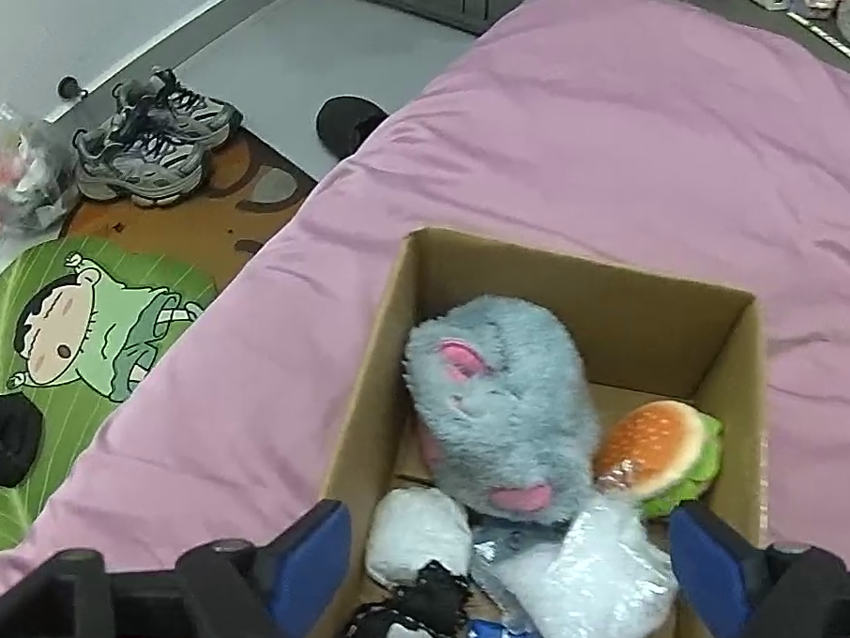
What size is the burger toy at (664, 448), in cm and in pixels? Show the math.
Actual size ≈ 4.7 cm
Edge pixels: (629, 496), (695, 409)
Size in pixels = √((695 − 629)² + (496 − 409)²) = 109 px
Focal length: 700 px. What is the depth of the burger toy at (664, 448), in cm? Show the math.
Depth = focal length × actual size / size in pixels = 700 × 4.7 / 109 = 30.2 cm
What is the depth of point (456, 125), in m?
0.468
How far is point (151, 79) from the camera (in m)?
1.021
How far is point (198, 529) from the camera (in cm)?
30.7
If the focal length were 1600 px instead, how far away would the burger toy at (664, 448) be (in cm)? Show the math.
Depth = focal length × actual size / size in pixels = 1600 × 4.7 / 109 = 69.0 cm
